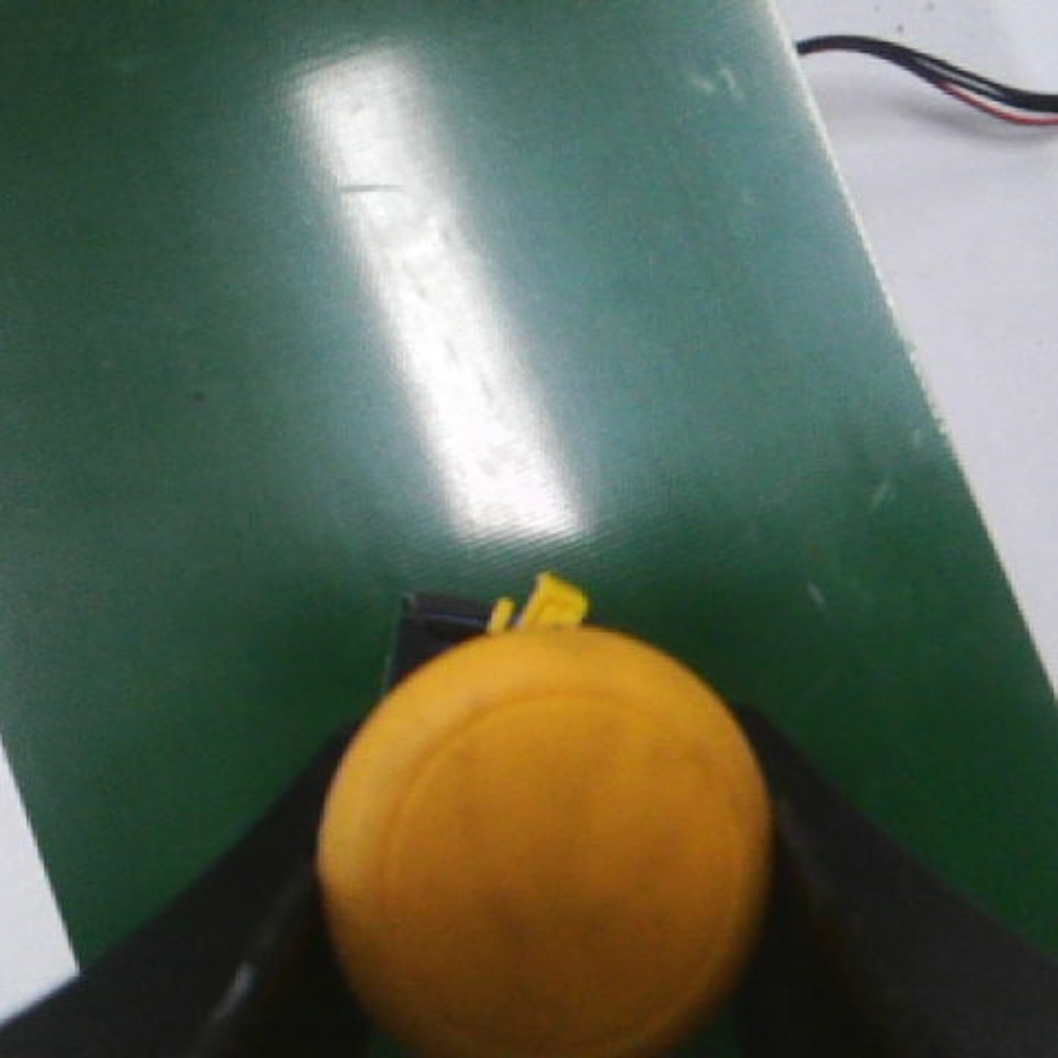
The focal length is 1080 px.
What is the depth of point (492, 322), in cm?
16.5
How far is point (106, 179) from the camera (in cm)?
16.6
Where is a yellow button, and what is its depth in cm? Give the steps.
Location: (543, 858)
Edge pixels: (320, 843), (770, 843)
Size in the image = 770 - 320 = 450 px
True size ≈ 3.7 cm
Distance from the camera = focal length · true size / size in the image = 1080 · 3.7 / 450 = 8.9 cm
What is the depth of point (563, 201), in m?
0.166
